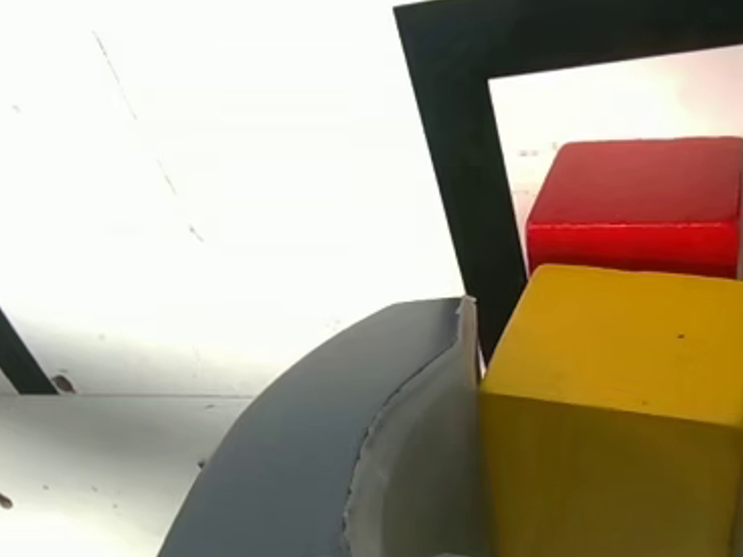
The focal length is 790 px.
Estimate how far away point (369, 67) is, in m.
0.183
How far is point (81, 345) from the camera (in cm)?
27.2
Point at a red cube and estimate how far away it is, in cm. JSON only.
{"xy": [644, 205], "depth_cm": 14.9}
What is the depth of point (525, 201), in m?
0.194
